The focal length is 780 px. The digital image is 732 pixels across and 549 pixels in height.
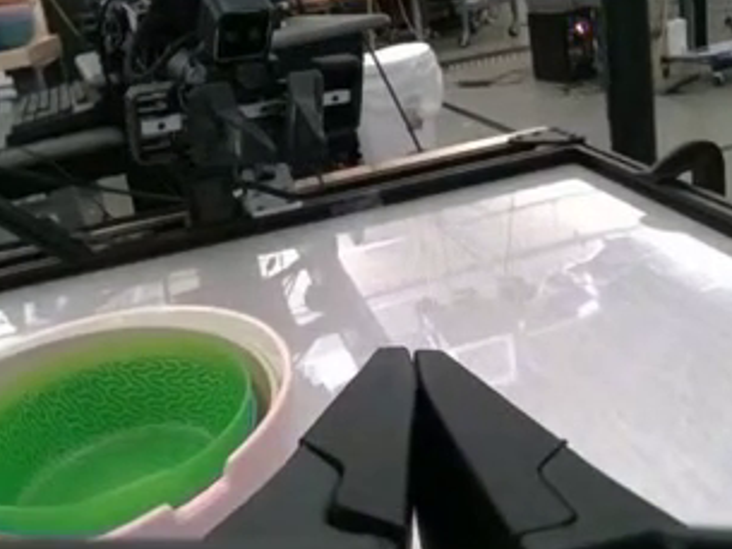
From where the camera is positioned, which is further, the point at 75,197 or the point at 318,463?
the point at 75,197

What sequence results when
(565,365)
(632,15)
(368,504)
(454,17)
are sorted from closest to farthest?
1. (368,504)
2. (565,365)
3. (632,15)
4. (454,17)

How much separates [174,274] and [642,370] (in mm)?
427

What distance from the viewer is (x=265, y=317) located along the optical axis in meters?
0.602

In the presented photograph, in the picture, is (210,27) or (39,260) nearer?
(210,27)

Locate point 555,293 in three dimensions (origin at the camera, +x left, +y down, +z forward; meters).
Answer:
(-0.136, 0.013, 0.570)

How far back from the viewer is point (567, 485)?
0.068m

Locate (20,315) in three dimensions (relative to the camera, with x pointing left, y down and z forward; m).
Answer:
(0.310, 0.037, 0.683)

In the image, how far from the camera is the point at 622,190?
739mm

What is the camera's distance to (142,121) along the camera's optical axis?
0.560 m

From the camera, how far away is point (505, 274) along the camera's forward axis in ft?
2.005

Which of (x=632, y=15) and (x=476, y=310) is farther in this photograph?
(x=632, y=15)

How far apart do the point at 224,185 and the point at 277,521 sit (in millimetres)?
719

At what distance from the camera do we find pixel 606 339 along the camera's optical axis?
1.649 feet

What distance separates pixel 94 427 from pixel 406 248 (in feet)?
1.252

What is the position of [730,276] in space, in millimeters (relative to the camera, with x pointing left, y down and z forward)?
(-254, 1, 556)

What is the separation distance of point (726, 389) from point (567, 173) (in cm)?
40.4

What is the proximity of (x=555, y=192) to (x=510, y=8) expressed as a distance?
3984mm

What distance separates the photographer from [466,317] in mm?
555

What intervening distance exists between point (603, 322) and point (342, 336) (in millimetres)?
177

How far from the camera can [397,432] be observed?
79 millimetres

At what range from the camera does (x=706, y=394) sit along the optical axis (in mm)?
435

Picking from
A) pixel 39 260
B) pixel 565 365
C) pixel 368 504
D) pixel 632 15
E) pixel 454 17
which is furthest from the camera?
pixel 454 17
